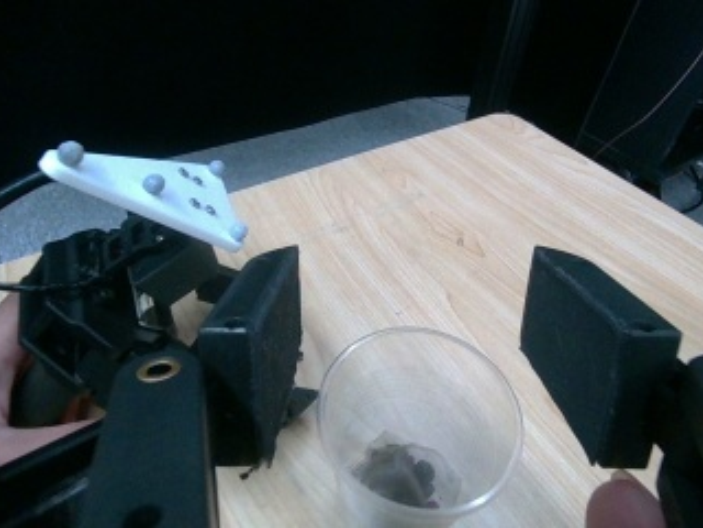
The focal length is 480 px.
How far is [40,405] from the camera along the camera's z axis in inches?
8.11

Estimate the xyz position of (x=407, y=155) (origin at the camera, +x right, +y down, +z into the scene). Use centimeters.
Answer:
(5.3, -10.3, 45.1)

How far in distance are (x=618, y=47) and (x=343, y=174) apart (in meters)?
1.206

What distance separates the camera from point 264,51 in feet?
4.107

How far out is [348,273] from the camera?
13.26 inches

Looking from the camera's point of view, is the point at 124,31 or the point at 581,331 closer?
the point at 581,331

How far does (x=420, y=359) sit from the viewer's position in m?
0.193

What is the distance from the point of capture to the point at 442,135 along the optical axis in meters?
0.482

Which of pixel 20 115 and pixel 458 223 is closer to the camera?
pixel 458 223

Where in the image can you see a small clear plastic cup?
(420, 423)

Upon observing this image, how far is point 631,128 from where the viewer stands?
1.325 meters

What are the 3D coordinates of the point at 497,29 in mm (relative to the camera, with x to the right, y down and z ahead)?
(406, -650, 1308)

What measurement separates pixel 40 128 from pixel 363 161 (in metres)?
1.017

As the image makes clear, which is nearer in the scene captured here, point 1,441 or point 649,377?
point 649,377

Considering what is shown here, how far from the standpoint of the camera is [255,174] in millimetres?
1412

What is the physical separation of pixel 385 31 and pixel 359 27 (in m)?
0.092

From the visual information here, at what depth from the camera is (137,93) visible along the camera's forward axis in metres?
1.166

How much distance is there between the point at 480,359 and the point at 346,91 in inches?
54.48
